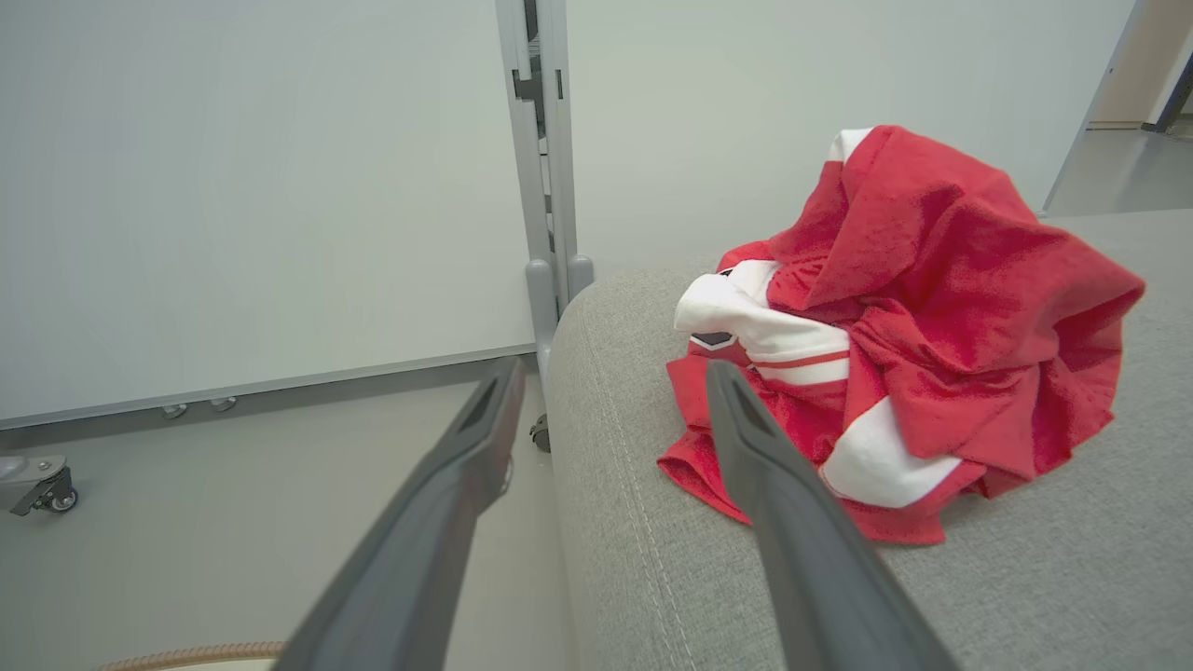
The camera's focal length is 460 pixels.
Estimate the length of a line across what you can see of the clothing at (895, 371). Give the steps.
True size: about 19.2 cm
Edge pixels: (737, 248), (1033, 478)
Apparent size = sqrt((1033 - 737)^2 + (478 - 248)^2) = 375 px
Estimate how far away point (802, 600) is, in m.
0.060
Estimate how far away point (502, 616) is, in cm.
50.9
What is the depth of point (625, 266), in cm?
76.1
